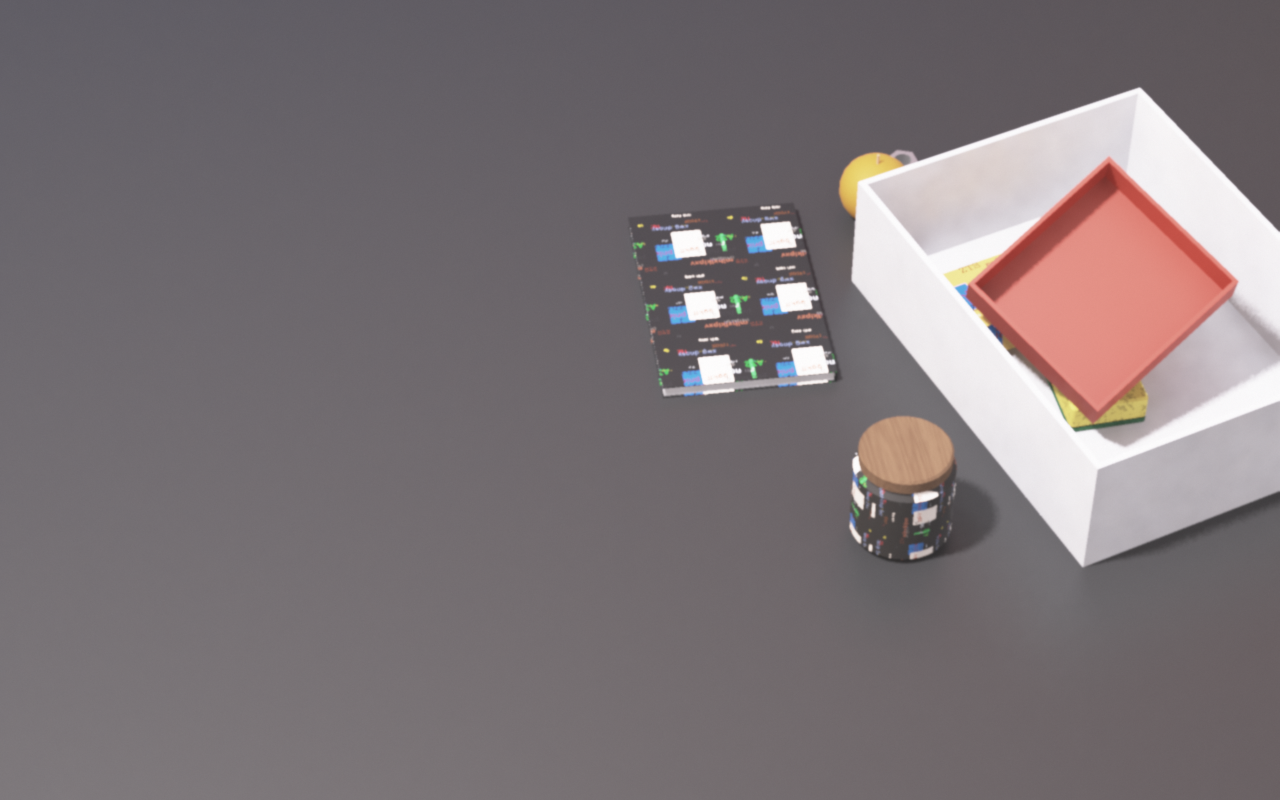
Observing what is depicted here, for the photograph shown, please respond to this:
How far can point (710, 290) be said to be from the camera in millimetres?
2929

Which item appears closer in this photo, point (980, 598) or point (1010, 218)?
point (980, 598)

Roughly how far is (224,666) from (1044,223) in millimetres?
813

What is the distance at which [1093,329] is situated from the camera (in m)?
2.809

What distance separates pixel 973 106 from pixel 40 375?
0.945 metres

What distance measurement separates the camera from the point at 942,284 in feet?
9.119

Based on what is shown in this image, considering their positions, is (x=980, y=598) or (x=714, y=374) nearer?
(x=980, y=598)

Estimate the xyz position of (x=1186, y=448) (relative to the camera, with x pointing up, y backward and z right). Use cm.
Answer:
(-4.0, -266.0, 45.5)

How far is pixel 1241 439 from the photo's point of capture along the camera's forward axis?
268.9cm

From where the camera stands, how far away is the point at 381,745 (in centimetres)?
256.5

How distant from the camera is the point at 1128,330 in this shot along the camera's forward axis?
9.211ft

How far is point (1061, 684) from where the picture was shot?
8.570 ft

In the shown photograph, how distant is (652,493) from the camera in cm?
276.4

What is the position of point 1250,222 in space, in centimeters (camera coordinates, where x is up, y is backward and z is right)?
(15.9, -285.4, 54.6)

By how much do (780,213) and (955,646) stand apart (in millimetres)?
541

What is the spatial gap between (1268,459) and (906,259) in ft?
1.191
